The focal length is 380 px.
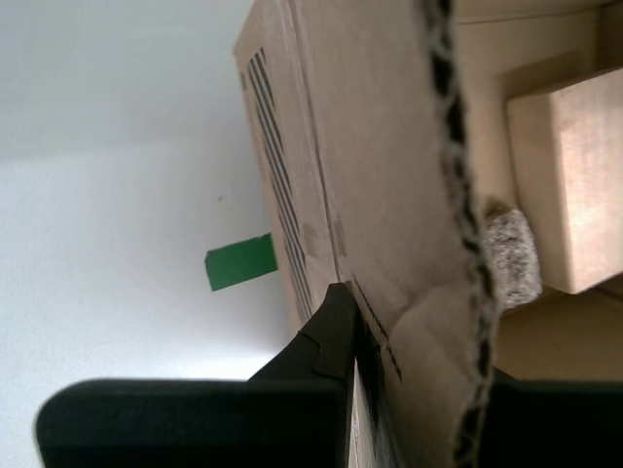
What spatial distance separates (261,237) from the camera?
25.2 centimetres

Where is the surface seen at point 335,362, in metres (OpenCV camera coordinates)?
(0.003, 0.020, 0.062)

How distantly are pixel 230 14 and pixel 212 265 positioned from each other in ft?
0.529

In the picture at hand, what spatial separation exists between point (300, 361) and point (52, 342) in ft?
0.685

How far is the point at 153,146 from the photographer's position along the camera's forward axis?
22.7cm

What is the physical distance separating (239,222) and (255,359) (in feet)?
0.298

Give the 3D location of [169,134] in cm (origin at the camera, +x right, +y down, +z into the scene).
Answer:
(-8.9, -6.3, 23.0)

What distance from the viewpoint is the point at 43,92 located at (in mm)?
205

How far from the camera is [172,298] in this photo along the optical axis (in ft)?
0.764

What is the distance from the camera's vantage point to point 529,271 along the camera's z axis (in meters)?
0.246

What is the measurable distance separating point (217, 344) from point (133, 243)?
0.266 ft

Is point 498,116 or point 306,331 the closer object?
point 306,331

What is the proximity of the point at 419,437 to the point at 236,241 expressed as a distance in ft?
0.658

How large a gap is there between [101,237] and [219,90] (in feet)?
0.373

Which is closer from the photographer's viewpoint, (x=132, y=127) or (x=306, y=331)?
(x=306, y=331)

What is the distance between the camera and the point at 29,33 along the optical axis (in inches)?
7.97

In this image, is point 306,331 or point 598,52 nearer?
point 306,331

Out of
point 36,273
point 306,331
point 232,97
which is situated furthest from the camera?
point 232,97

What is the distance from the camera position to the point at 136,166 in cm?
22.4

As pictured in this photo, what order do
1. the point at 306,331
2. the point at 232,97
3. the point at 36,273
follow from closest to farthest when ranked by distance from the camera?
the point at 306,331
the point at 36,273
the point at 232,97

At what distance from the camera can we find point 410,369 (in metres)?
0.063

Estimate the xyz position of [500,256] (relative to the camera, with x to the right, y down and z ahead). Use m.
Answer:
(0.117, 0.012, 0.243)

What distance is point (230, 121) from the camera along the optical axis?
0.243 meters
